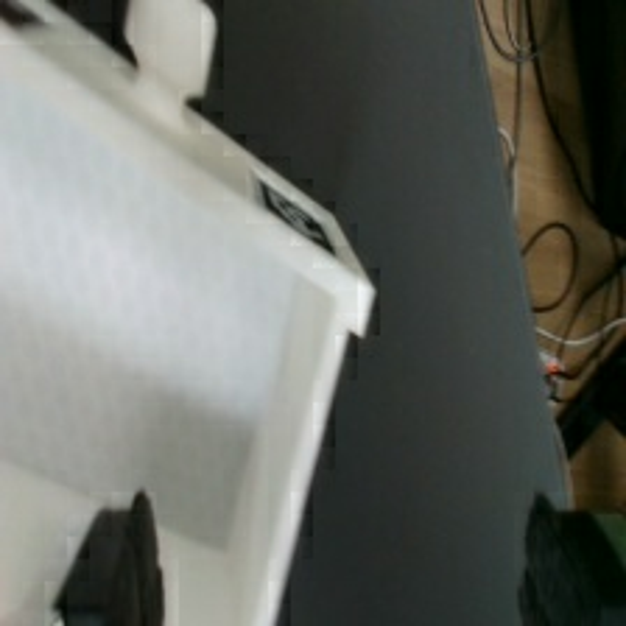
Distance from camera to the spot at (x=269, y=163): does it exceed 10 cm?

yep

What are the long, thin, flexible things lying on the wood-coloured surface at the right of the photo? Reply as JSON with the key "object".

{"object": "cables"}

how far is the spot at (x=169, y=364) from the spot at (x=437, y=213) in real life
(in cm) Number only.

9.9

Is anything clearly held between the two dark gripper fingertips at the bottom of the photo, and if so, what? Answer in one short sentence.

The gripper doesn't appear to be gripping anything, though one fingertip overlaps the white container in view.

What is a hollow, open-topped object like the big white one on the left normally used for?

Holding or storing things

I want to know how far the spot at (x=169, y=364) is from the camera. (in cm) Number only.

14.8

